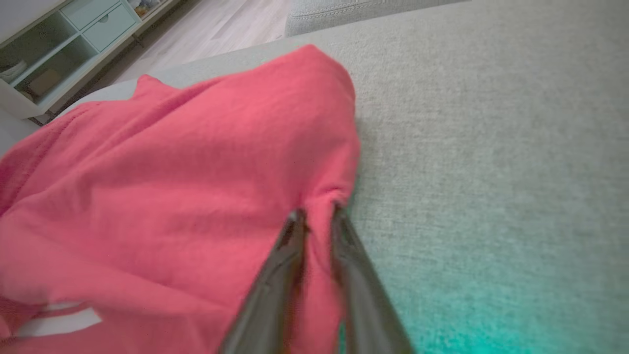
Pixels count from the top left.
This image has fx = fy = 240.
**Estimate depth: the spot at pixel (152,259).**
10.5 centimeters

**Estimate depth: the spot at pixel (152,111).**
12.9 centimeters

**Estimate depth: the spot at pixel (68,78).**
146.6 centimeters

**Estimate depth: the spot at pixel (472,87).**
12.1 centimeters

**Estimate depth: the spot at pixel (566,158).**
8.8 centimeters

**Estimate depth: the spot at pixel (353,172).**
9.9 centimeters

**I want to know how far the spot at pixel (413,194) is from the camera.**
9.8 centimeters

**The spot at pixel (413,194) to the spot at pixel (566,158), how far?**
5.8 centimeters

